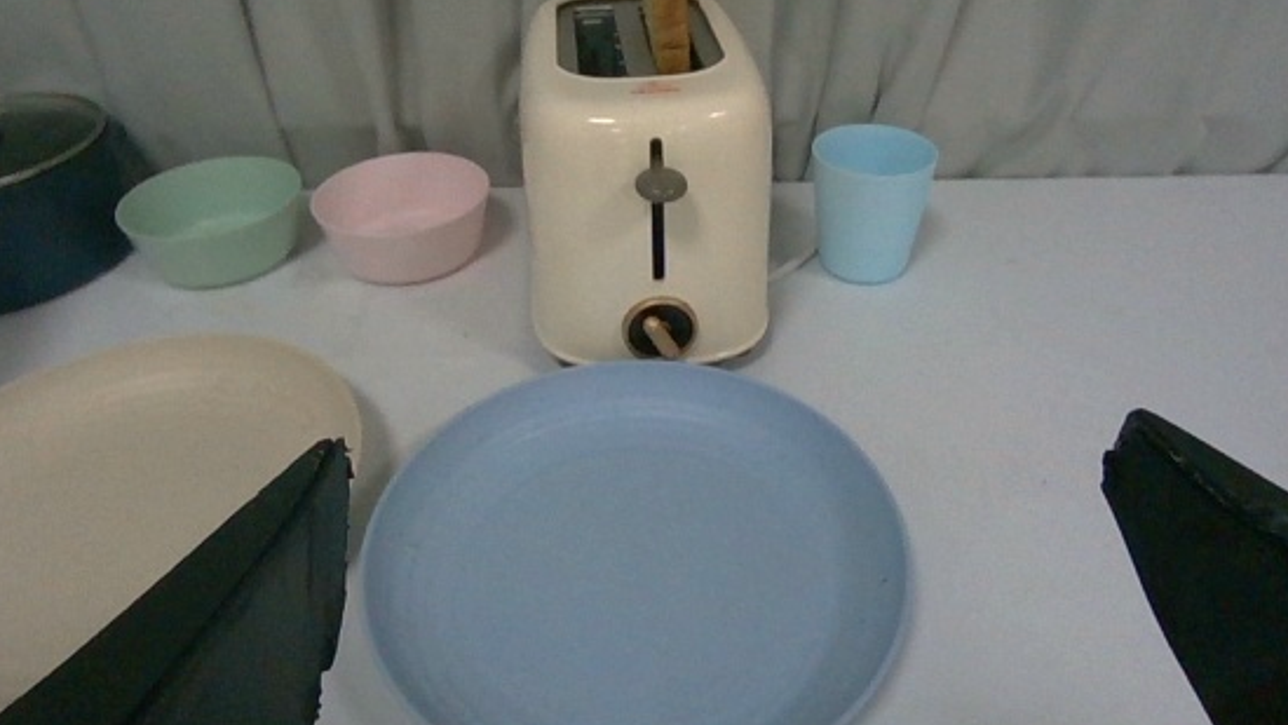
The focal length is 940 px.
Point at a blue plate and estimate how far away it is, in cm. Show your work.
Location: (632, 576)
Endpoints: (362, 574), (906, 574)
Span in pixels = 906 - 362 = 544 px
Physical span ≈ 22.7 cm
Depth = focal length * physical span / span in pixels = 940 * 22.7 / 544 = 39.2 cm
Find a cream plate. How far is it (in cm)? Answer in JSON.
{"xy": [17, 529], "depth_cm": 43.4}
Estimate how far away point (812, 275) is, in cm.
62.0
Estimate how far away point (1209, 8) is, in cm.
64.0
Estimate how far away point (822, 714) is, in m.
0.34
